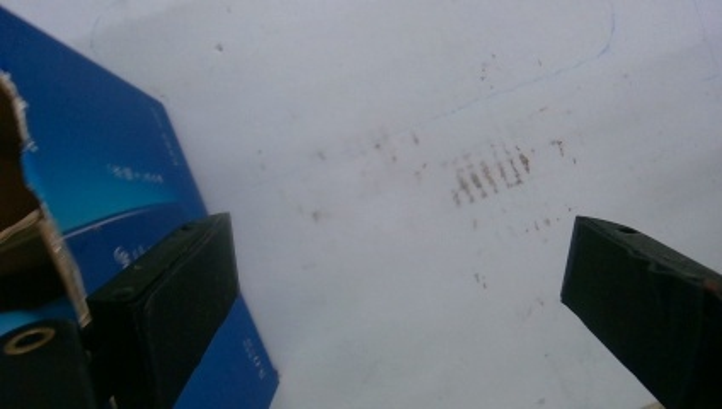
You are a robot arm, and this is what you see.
Q1. Camera distance of pixel (649, 161)?
1. 108.3cm
2. 58.6cm
3. 31.7cm
4. 200.3cm
A1. 3.

Q2. Where along the depth axis is pixel (392, 69), counting from the camera?
1. 14.3cm
2. 65.4cm
3. 30.5cm
A2. 3.

Q3. Would you say pixel (312, 316) lies more than 44cm from where the camera is?
1. No
2. Yes
A3. 1.

Q4. Depth of pixel (576, 176) from the viewer?
1. 31.4cm
2. 56.8cm
3. 9.6cm
4. 17.4cm
A4. 1.

Q5. What depth does the camera see pixel (53, 34) at?
1. 15.1cm
2. 28.9cm
A5. 2.

Q6. What depth would a depth sensor at the camera report for pixel (186, 167)?
1. 121.3cm
2. 14.2cm
3. 59.3cm
4. 29.0cm
A6. 4.

Q7. How far away from the viewer does pixel (538, 273) sit?
1. 16.2cm
2. 31.5cm
A7. 2.

Q8. Pixel (649, 161) to pixel (576, 176), how far?
1. 12.7cm
2. 6.7cm
A8. 2.

